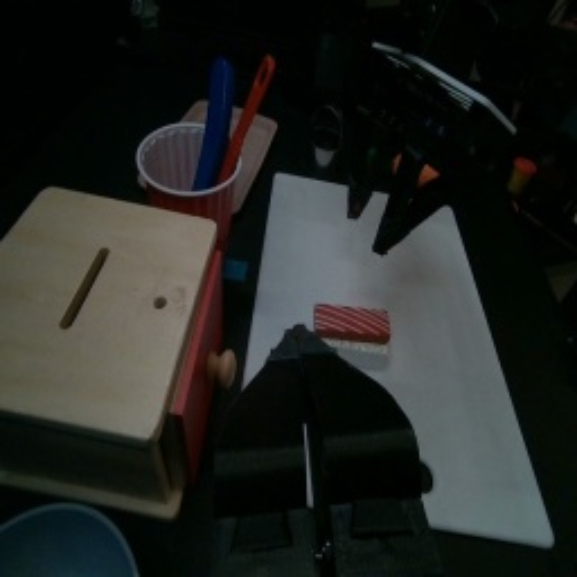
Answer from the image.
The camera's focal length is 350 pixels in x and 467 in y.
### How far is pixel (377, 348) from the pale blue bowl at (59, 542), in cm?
27.9 cm

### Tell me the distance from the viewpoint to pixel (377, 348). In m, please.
0.349 m

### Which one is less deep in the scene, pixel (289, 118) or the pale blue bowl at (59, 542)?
The pale blue bowl at (59, 542)

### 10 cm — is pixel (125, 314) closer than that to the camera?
No

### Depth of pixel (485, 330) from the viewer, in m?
0.402 m

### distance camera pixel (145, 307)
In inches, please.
8.9 in

